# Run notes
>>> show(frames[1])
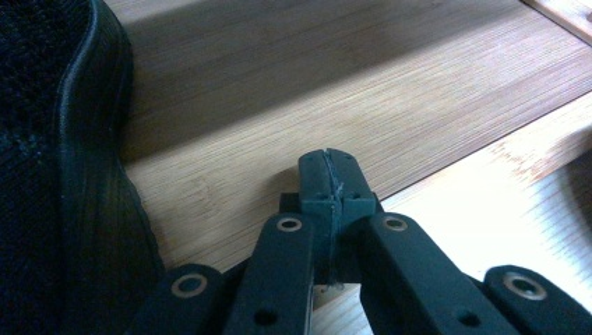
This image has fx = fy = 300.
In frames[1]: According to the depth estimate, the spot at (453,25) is one hundred sixty-four millimetres from the camera.
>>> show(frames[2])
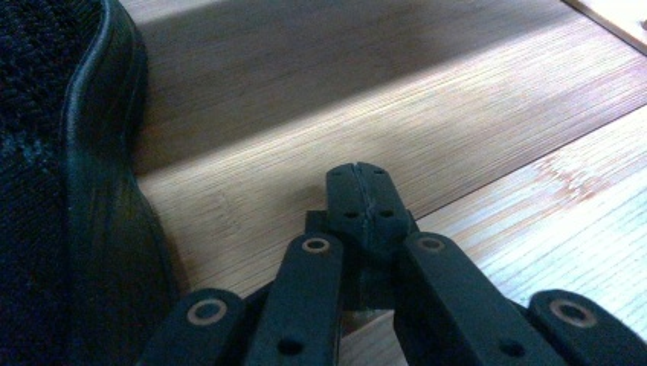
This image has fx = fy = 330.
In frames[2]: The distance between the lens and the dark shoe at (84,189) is ninety-nine millimetres.
